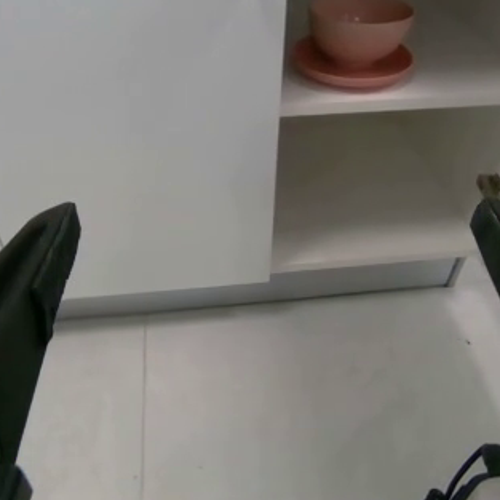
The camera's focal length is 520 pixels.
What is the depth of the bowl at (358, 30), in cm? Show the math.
Physical size ~ 12.9 cm
Opposite edges: (310, 30), (408, 30)
Size in pixels = 408 - 310 = 98 px
Distance from the camera = focal length * physical size / size in pixels = 520 * 12.9 / 98 = 68.4 cm
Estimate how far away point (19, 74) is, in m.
0.571
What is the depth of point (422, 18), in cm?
86.8
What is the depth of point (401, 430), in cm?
77.1
